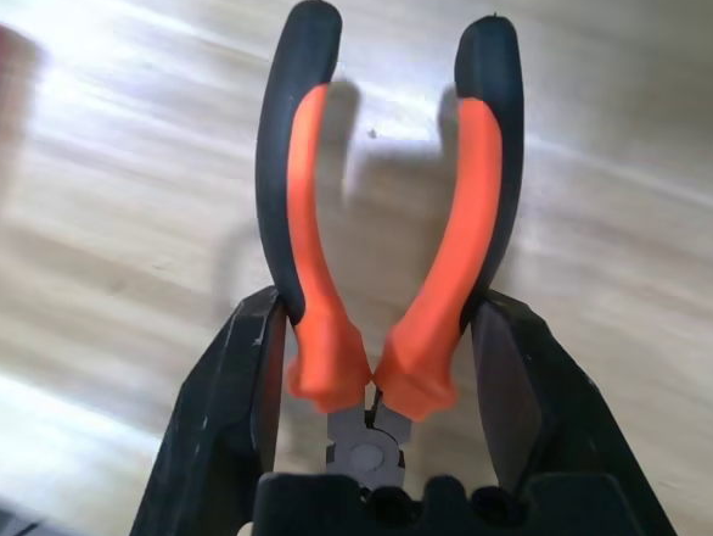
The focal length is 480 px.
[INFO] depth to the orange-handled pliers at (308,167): 10.2 centimeters
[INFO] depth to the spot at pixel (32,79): 16.6 centimeters
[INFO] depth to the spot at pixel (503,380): 10.2 centimeters
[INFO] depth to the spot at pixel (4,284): 17.4 centimeters
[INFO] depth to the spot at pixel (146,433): 17.5 centimeters
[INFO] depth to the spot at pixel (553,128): 15.3 centimeters
